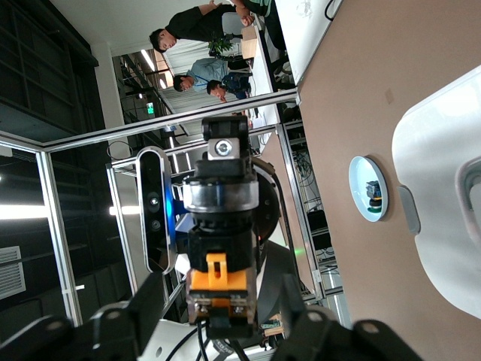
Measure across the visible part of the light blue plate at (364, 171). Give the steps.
True size ≈ 18.1 cm
Edge pixels: (359, 156), (377, 220)
Apparent size = √((377 − 359)² + (220 − 156)²) = 66 px
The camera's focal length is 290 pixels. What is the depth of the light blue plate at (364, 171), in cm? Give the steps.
Depth = focal length × true size / apparent size = 290 × 18.1 / 66 = 79.5 cm
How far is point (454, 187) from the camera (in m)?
0.286
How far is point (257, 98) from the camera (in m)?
1.301
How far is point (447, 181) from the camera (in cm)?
29.3
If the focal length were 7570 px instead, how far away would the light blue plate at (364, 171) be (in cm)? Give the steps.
Depth = focal length × true size / apparent size = 7570 × 18.1 / 66 = 2076.0 cm
